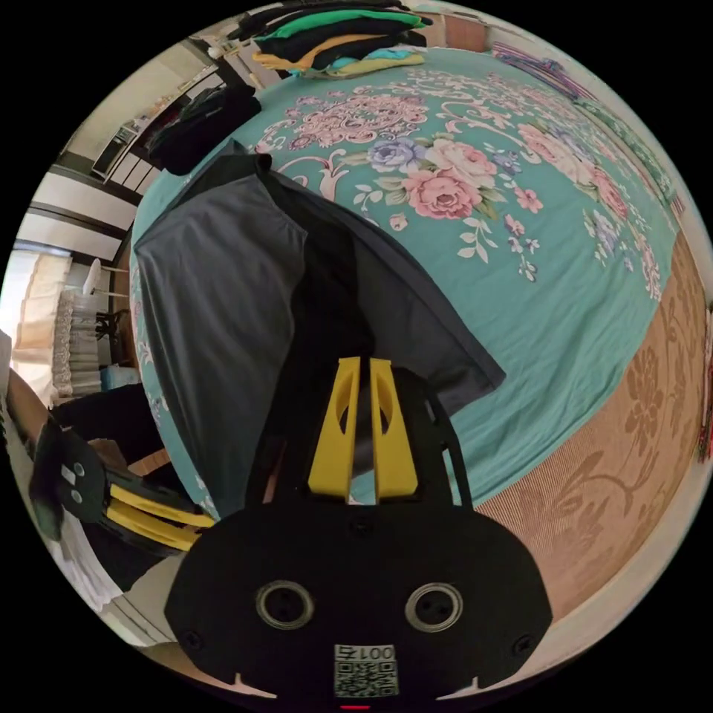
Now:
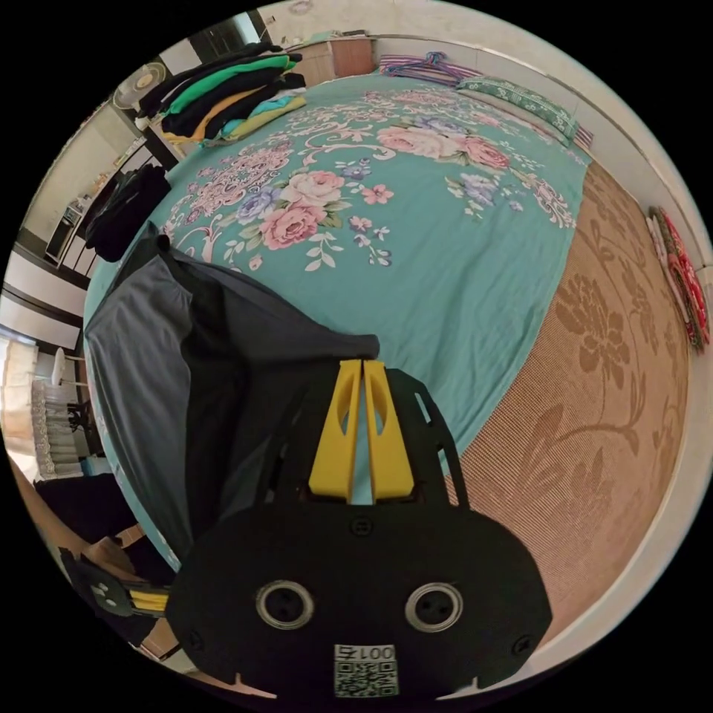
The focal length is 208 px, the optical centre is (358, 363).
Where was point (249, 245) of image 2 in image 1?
[390, 199]
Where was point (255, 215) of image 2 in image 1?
[395, 166]
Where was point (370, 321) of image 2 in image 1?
[507, 333]
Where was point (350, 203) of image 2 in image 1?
[505, 198]
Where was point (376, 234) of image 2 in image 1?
[528, 244]
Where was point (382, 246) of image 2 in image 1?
[531, 259]
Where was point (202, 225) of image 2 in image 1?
[317, 155]
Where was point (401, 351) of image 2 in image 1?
[524, 371]
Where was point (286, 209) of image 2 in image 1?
[434, 173]
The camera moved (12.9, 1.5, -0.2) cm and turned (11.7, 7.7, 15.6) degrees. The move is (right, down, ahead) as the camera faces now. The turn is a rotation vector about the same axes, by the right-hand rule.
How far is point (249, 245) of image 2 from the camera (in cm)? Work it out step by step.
Same point in image 1: (390, 199)
Lens distortion: too large to triangulate
Depth ≈ 27.8 cm
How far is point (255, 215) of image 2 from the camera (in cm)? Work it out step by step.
Same point in image 1: (395, 166)
Lens distortion: too large to triangulate
Depth ≈ 29.0 cm
